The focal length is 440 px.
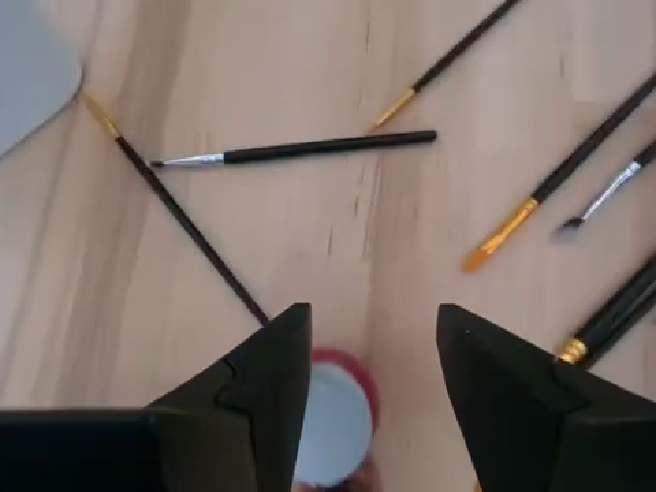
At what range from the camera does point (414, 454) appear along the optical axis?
0.190m

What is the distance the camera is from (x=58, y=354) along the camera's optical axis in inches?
8.11

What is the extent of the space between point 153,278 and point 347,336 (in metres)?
0.096

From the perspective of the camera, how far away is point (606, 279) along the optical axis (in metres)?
0.201

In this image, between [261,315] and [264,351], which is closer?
[264,351]

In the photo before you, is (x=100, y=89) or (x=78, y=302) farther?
(x=100, y=89)

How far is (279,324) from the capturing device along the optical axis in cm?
9.3

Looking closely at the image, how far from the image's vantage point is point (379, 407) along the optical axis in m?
0.192

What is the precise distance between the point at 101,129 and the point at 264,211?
9.6 centimetres

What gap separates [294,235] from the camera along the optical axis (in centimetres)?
21.2

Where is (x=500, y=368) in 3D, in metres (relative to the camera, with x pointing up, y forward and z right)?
(-0.020, 0.072, 0.029)

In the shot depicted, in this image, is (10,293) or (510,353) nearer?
(510,353)

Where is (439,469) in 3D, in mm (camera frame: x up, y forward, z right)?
(-97, 189, 48)

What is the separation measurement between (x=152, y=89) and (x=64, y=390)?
0.500 ft

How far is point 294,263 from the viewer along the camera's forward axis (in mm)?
209

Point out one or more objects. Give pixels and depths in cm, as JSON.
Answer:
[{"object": "red-brown paint bottle", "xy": [332, 420], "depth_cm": 12.3}]

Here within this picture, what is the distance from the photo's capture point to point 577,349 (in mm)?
189
